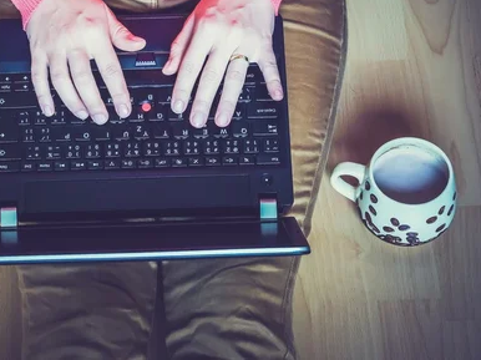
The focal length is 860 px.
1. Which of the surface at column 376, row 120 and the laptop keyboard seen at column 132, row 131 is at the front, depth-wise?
the laptop keyboard seen at column 132, row 131
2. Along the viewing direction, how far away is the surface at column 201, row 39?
about 779 millimeters
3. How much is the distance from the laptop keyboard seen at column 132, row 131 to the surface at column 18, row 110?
about 107 millimeters
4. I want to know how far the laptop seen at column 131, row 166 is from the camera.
about 779 millimeters
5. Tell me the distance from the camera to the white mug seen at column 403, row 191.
about 846 millimeters
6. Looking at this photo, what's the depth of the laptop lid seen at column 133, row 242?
about 743 millimeters
